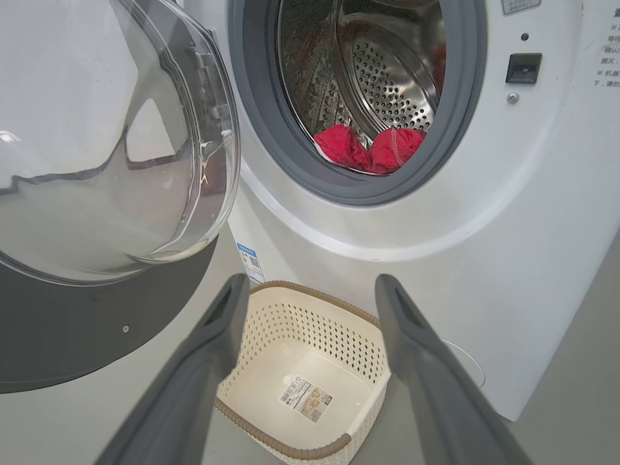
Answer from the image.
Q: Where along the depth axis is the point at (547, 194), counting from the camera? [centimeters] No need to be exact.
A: 26cm
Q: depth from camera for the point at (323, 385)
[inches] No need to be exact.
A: 20in
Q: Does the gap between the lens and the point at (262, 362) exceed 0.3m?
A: yes
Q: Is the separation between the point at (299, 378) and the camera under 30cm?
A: no
